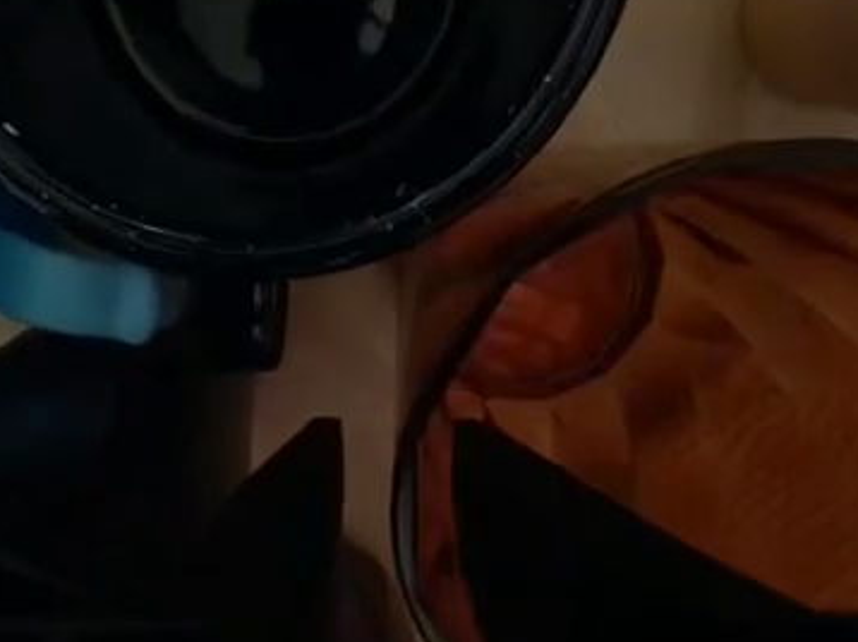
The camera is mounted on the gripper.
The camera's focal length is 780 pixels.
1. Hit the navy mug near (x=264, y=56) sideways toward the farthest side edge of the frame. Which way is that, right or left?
right
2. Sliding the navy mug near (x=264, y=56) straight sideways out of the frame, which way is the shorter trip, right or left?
left
